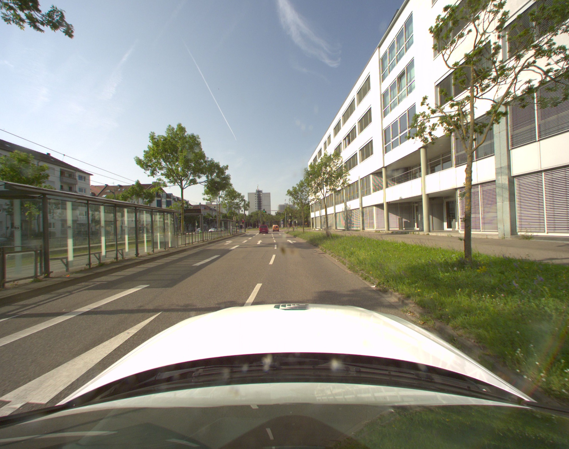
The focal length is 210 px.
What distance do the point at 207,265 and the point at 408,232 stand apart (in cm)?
1593

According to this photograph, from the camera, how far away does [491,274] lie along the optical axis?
4426 mm

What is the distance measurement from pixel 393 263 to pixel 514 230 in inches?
328

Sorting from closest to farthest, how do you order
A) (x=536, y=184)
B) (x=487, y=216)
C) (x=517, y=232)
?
(x=536, y=184) → (x=517, y=232) → (x=487, y=216)

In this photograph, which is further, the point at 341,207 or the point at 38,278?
the point at 341,207

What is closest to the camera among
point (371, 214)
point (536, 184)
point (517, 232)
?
point (536, 184)

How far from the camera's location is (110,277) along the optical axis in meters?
6.54

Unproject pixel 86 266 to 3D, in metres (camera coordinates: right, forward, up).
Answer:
(-7.06, 7.43, -1.50)

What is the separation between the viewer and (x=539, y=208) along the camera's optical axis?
926cm

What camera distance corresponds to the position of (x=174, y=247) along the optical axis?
550 inches

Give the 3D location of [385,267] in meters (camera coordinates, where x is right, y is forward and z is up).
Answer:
(2.81, 6.19, -1.27)

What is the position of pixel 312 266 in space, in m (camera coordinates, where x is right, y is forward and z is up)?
(0.88, 8.02, -1.61)

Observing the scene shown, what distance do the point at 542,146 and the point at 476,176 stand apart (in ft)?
9.61

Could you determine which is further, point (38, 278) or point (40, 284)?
point (38, 278)

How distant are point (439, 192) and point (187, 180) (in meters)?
18.0

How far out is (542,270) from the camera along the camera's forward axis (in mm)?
4195

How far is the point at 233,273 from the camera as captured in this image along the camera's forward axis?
275 inches

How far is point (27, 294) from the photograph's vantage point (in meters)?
4.78

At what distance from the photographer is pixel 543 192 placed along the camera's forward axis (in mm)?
9095

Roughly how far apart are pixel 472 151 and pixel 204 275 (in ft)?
27.0

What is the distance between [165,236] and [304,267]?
1073 cm

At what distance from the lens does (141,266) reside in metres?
8.28

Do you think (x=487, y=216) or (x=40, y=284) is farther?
(x=487, y=216)
